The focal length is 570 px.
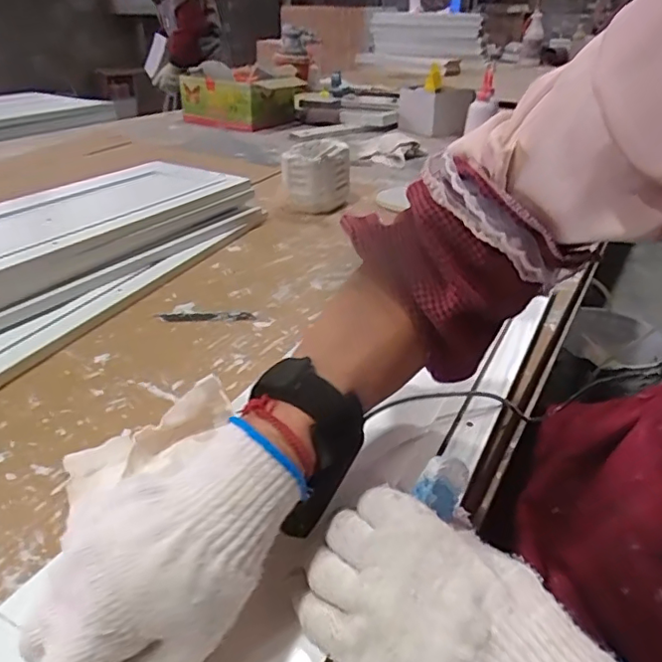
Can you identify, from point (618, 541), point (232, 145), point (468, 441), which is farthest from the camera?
point (232, 145)

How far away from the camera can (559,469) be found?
445 mm

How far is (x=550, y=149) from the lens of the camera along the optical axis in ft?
0.855

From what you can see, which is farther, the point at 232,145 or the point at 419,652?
the point at 232,145

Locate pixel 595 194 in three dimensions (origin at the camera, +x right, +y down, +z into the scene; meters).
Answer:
(0.118, -0.061, 0.253)

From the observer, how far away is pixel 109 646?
0.206m

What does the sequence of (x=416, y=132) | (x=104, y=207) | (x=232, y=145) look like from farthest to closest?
(x=416, y=132)
(x=232, y=145)
(x=104, y=207)

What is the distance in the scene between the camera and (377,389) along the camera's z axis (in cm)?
29.8

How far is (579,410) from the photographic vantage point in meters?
0.523

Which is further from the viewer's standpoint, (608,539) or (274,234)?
(274,234)

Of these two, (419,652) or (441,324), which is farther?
(441,324)

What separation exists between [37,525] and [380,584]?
21.4 cm

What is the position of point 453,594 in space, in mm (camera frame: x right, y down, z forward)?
(51, 111, 238)

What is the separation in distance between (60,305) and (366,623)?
43.5cm

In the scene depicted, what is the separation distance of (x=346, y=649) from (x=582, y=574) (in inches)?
7.86

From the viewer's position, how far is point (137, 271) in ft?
2.016

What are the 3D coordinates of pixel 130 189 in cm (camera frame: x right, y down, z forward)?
(-27.2, -19.2, 77.3)

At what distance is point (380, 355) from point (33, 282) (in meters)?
0.394

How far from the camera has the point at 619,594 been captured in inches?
13.19

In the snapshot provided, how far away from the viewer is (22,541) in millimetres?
327

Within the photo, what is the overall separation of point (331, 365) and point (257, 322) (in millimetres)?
282

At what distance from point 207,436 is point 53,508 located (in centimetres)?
10.1

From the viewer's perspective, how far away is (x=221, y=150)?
1.231 m
